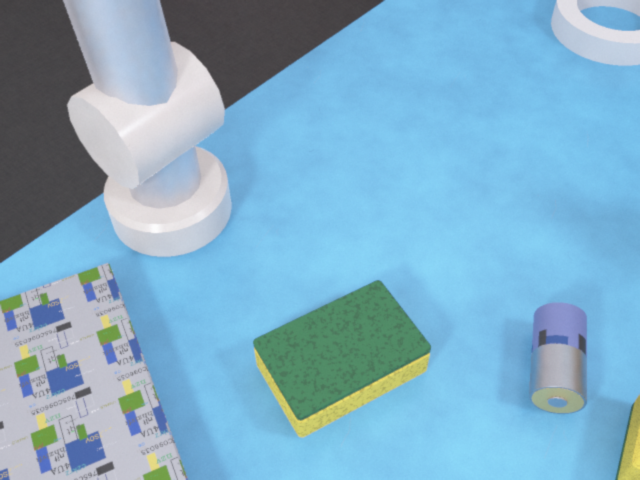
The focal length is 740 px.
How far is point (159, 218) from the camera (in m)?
0.511
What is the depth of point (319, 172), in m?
0.586
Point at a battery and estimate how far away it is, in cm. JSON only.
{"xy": [559, 359], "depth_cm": 43.8}
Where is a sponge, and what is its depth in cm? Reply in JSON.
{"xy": [341, 357], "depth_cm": 44.5}
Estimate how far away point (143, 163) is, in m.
0.454
